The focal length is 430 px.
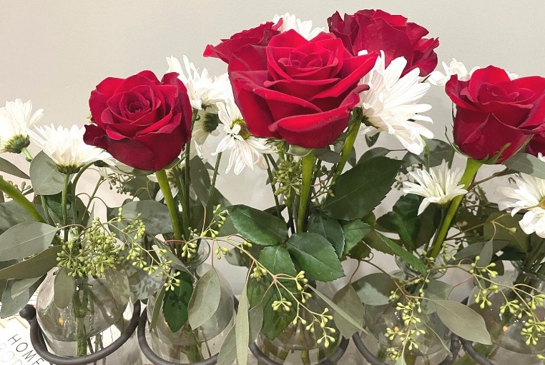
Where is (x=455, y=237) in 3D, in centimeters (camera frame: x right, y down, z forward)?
(25, 8, 59)

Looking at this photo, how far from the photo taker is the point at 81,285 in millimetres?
552

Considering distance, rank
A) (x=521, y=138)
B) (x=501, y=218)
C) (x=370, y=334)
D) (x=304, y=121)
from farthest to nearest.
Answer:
(x=370, y=334) > (x=501, y=218) > (x=521, y=138) > (x=304, y=121)

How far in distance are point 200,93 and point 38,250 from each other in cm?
25

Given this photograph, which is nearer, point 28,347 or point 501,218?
point 501,218

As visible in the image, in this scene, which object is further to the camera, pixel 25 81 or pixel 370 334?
pixel 25 81

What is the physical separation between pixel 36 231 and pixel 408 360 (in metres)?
0.51

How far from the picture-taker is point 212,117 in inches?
20.7

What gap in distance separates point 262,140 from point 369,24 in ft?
0.52

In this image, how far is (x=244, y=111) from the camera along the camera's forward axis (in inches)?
14.3

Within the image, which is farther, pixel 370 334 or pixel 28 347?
pixel 28 347

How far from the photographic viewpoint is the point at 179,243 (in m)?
0.54

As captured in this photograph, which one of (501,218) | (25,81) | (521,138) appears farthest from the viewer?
(25,81)

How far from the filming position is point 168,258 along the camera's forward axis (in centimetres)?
50

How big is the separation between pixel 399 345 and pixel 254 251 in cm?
24

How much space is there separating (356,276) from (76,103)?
0.60 m

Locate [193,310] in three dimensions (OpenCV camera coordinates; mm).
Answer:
(-91, 147, 489)

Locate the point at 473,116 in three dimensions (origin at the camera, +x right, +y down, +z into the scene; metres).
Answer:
(0.20, -0.07, 0.42)

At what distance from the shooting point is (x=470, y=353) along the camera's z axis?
59 cm

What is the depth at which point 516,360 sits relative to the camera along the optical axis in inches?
23.4

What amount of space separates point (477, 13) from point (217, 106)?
1.32 feet

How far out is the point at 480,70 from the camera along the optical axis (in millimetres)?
437

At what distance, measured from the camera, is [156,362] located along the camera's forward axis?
1.87 ft
